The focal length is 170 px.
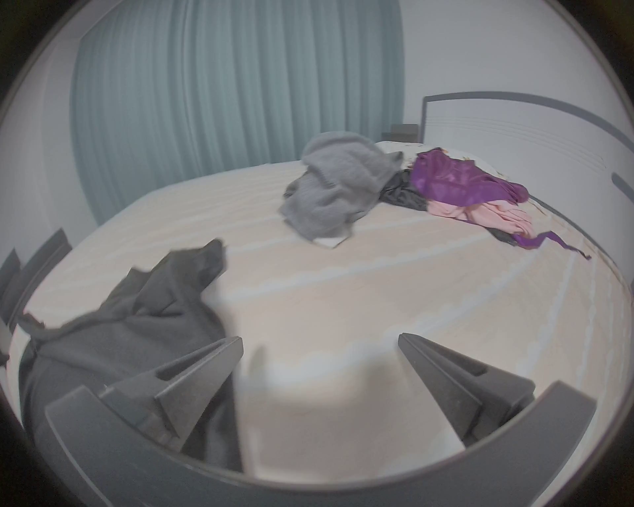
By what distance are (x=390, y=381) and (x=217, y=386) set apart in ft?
0.32

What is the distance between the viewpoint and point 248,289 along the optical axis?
15.0 cm

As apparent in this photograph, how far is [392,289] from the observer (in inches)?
5.60

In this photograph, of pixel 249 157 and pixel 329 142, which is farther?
pixel 249 157

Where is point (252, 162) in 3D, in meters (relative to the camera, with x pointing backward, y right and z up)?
(-1.185, -0.493, 0.711)

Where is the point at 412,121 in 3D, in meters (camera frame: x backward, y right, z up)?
(-1.011, 0.743, 1.022)

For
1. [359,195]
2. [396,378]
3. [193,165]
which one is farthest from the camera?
[193,165]

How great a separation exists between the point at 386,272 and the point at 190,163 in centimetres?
159.9

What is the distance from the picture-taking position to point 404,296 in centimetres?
13.5

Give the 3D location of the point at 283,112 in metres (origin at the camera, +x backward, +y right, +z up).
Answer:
(-1.002, -0.237, 1.021)

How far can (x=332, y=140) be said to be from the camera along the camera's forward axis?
0.26 meters

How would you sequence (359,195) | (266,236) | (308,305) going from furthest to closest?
1. (359,195)
2. (266,236)
3. (308,305)

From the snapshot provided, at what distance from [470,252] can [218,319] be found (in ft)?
0.95

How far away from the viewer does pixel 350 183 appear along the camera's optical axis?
0.22m

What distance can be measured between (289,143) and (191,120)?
793mm

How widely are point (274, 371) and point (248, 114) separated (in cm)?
146.5

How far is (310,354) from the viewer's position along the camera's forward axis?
103 millimetres

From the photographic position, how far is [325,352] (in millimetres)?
104

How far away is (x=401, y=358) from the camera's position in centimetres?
9.5

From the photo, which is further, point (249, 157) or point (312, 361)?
point (249, 157)

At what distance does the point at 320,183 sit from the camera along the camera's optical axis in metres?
0.20

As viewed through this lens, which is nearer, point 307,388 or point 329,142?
point 307,388

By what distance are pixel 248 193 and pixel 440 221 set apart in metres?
0.43
